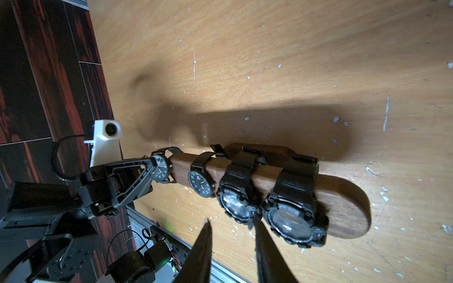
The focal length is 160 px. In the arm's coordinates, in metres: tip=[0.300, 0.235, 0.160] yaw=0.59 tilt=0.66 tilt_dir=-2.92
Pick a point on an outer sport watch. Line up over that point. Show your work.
Outer sport watch: pixel (293, 218)
Spot straight below the gripper: (230, 230)
Gap right in the image ≈ 0.025 m
Gap up in the image ≈ -0.015 m, after correcting for the viewing angle (in raw pixels, the point is above the landing spot)
Image right, in the arm's axes = (cos(yaw), sin(yaw)) = (cos(0.59), sin(0.59)) = (0.831, 0.556)
Image up, in the arm's axes = (-sin(yaw), cos(yaw)) = (-0.556, 0.831)
Move = gap right × image right + gap up × image up = 0.025 × (0.831, 0.556) + (-0.015) × (-0.556, 0.831) = (0.029, 0.001) m
Target = tip + move = (0.300, 0.235) + (0.029, 0.001) = (0.329, 0.236) m
Length of the move = √(0.029² + 0.001²) = 0.029 m
Lined up already (within 0.02 m)? 0.029 ≥ 0.02, so no
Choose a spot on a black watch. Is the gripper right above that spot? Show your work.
Black watch: pixel (202, 182)
Spot straight below the gripper: (230, 230)
Gap right in the image ≈ -0.088 m
Gap up in the image ≈ -0.024 m, after correcting for the viewing angle (in raw pixels, the point is above the landing spot)
Image right, in the arm's axes = (cos(yaw), sin(yaw)) = (cos(0.59), sin(0.59)) = (0.831, 0.556)
Image up, in the arm's axes = (-sin(yaw), cos(yaw)) = (-0.556, 0.831)
Move = gap right × image right + gap up × image up = -0.088 × (0.831, 0.556) + (-0.024) × (-0.556, 0.831) = (-0.060, -0.069) m
Target = tip + move = (0.300, 0.235) + (-0.060, -0.069) = (0.240, 0.166) m
Length of the move = √((-0.060)² + (-0.069)²) = 0.091 m
Lined up (within 0.02 m)? 0.091 ≥ 0.02, so no
